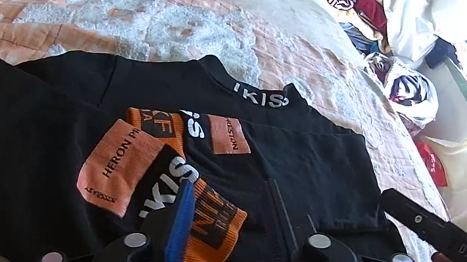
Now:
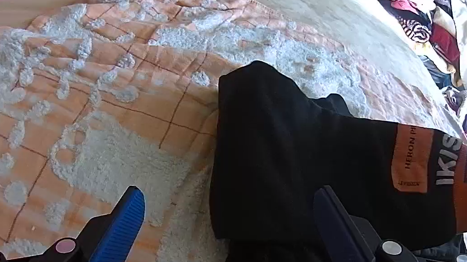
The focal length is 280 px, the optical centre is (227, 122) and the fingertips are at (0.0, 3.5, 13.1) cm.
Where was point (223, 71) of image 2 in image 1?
[79, 40]
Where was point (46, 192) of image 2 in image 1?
out of view
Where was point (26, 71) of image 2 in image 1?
out of view
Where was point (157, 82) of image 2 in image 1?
[11, 59]
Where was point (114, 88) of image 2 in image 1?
out of view
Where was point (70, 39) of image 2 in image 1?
out of view
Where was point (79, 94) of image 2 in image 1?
out of view
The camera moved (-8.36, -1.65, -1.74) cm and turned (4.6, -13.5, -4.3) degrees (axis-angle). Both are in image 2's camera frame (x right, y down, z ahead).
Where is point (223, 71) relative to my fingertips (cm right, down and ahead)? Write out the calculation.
Same point in image 1: (79, 40)
Lens distortion: too large to triangulate
Depth by eye ~ 31.9 cm
Right of the camera = (x - centre x) * depth / focal length = (223 - 227) * 31.9 / 280 = -0.5 cm
Down from the camera = (y - centre y) * depth / focal length = (71 - 122) * 31.9 / 280 = -5.8 cm
Offset = (right, down, depth) - fingertips = (-0.5, -5.8, 31.9) - (0.0, 3.5, 13.1) = (-0.5, -9.3, 18.8) cm
If I closed now, would that point be between the fingertips? no
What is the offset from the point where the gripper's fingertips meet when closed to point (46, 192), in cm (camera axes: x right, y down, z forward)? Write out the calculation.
Same point in image 1: out of view, so can't triangulate
Depth by eye ~ 17.1 cm
Right of the camera ~ -13.4 cm
Down from the camera ~ 5.2 cm
Offset = (right, down, depth) - fingertips = (-13.4, 5.2, 17.1) - (0.0, 3.5, 13.1) = (-13.4, 1.7, 4.0) cm
If I closed now, would that point be between the fingertips? no
